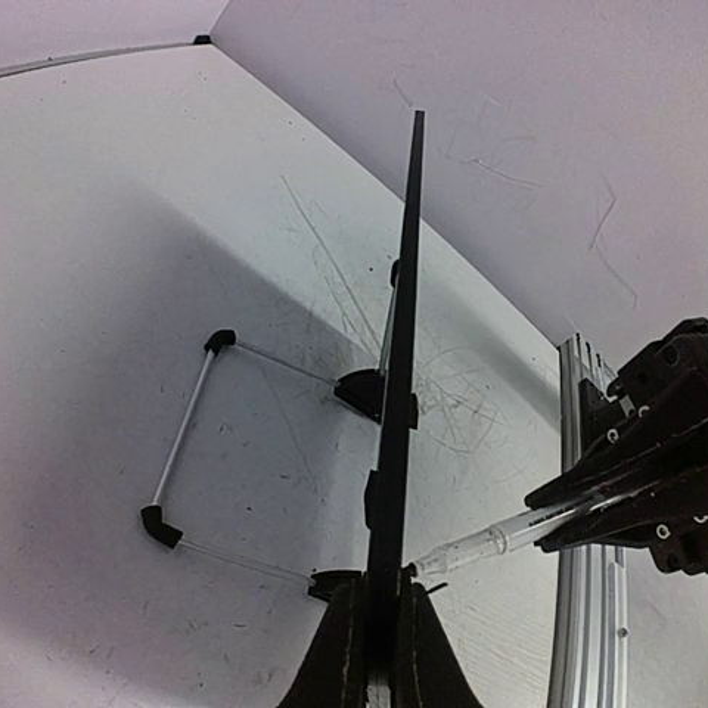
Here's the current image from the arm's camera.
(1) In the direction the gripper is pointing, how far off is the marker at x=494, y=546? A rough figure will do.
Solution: 3 cm
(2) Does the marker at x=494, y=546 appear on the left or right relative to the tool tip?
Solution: right
